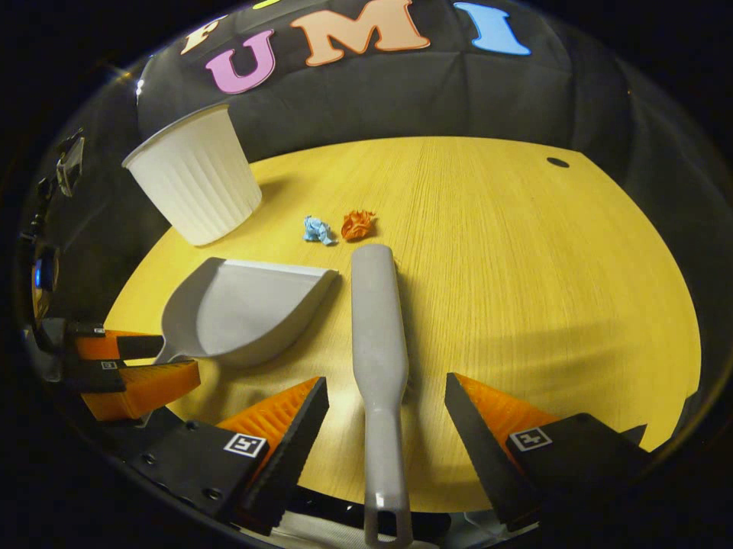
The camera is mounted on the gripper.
The offset in depth of the bin at (196, 183) relative to the dustpan at (246, 309) is 3.8 cm.
Measured in 3D, the distance from the spot at pixel (213, 136) to the dustpan at (246, 309) is 28.8 cm.
Measured from the camera, the spot at pixel (213, 136) is 25.7 cm away.
